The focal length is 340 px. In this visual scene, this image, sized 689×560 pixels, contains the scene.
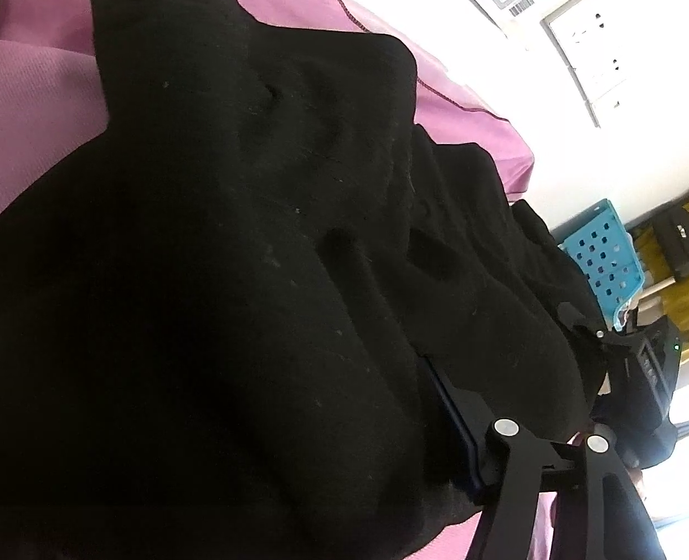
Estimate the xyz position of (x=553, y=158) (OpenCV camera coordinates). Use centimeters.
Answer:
(33.4, -18.7, 44.3)

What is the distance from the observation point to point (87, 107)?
11.3 centimetres

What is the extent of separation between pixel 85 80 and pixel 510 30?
0.34 meters

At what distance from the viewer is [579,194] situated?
57.5cm

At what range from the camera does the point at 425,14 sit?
21.3 cm

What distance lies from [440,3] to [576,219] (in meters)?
0.69

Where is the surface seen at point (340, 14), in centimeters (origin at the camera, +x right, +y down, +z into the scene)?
(0.2, -19.2, 19.3)

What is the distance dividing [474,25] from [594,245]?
0.65 meters

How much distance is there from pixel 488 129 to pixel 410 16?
166 millimetres

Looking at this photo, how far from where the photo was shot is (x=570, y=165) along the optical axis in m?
0.47

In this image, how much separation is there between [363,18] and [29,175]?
244mm

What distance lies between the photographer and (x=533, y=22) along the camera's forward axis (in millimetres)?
216

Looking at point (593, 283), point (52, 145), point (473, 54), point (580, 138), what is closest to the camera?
point (52, 145)

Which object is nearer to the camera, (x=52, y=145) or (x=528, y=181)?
(x=52, y=145)

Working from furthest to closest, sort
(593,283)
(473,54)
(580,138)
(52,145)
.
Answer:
(593,283)
(580,138)
(473,54)
(52,145)

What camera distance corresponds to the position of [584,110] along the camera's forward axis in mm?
337

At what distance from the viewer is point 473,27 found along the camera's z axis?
8.93 inches

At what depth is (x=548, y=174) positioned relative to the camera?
487 millimetres

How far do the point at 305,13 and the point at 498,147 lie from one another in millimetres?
283

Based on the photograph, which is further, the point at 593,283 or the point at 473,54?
the point at 593,283

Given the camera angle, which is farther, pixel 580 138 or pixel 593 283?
pixel 593 283

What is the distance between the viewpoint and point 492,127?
33.6 cm

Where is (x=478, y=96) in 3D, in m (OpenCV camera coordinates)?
(0.147, -0.194, 0.308)
